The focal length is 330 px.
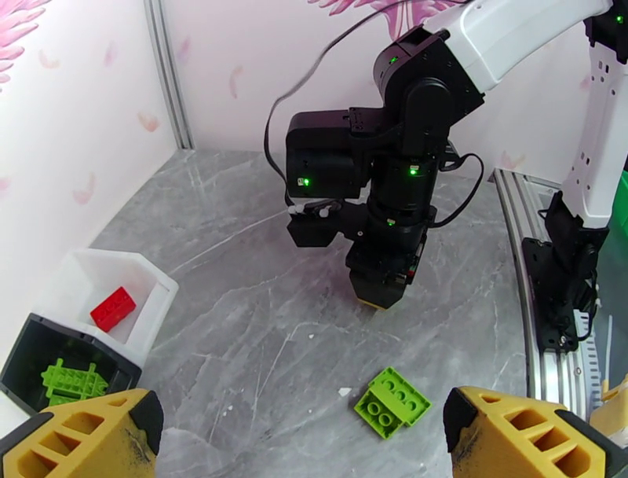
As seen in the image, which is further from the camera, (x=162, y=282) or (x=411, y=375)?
(x=162, y=282)

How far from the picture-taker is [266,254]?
0.456m

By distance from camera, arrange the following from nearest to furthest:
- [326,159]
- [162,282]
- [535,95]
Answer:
[326,159]
[162,282]
[535,95]

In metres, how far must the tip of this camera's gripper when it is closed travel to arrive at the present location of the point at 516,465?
0.062

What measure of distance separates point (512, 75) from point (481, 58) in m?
0.441

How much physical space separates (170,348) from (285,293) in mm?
159

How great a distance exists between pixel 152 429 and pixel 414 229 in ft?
0.827

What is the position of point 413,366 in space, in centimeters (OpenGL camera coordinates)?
(11.7, -12.6, -32.3)

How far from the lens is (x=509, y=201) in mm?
503

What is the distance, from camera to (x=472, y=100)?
0.586 feet

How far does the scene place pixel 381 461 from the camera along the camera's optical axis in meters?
0.255

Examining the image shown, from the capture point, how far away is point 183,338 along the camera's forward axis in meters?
0.368

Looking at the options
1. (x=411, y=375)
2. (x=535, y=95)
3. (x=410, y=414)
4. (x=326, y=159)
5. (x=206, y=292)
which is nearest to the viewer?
(x=326, y=159)

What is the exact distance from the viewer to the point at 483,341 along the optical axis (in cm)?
33.1

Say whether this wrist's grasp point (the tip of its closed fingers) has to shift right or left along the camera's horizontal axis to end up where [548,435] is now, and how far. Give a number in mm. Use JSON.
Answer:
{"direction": "right", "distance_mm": 60}

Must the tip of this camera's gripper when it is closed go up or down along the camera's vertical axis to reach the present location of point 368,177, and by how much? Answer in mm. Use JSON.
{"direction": "up", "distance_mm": 106}

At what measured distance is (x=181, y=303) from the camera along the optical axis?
15.96 inches

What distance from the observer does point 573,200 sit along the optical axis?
0.847ft

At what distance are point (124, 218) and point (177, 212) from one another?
4.59 inches

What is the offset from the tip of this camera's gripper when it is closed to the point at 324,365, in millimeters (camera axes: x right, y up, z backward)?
(18, -75, -245)

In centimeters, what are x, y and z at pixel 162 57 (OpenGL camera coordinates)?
(-32.3, 43.5, -59.2)

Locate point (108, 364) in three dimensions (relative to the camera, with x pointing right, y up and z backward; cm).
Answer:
(-22.0, -12.8, -29.9)

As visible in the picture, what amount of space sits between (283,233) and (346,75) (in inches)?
13.51

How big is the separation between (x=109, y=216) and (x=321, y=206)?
18.61 inches

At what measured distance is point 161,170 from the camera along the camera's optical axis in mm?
657

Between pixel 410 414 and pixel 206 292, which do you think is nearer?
pixel 410 414
